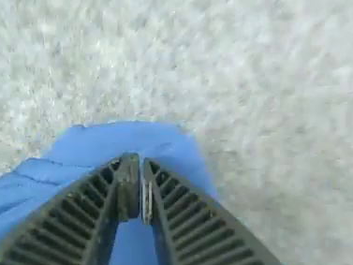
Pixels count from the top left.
Prompt: the depth at the blue shirt at (11, 200) in cm? Answer in a sentence.
Response: Along the camera's viewing axis, the blue shirt at (11, 200) is 15.4cm out.

Prompt: Along the viewing direction, how far away is the spot at pixel (218, 158) in cm? Answer in a sentence.
Response: The spot at pixel (218, 158) lies at roughly 19.0cm from the camera.

Prompt: Along the viewing direction, how far away is the spot at pixel (296, 17) in cm? Answer in a sentence.
Response: From where the picture was taken, the spot at pixel (296, 17) is about 19.7cm away.

Prompt: Distance from camera: which is greater, the spot at pixel (298, 169) or the spot at pixel (179, 252)? Answer in a sentence.
Response: Out of the spot at pixel (298, 169) and the spot at pixel (179, 252), the one further from the camera is the spot at pixel (298, 169).

